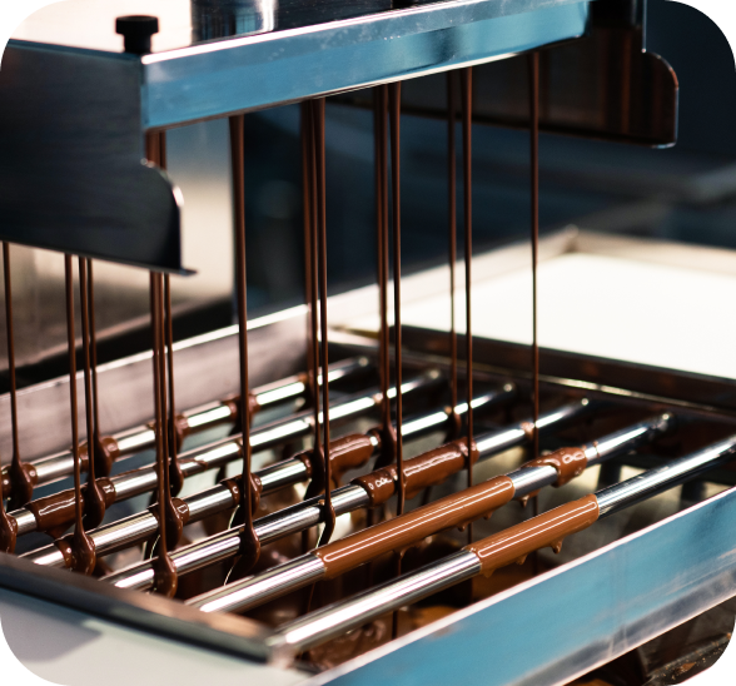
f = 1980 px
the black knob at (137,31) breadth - 20 millimetres
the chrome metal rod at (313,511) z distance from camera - 1155 millimetres
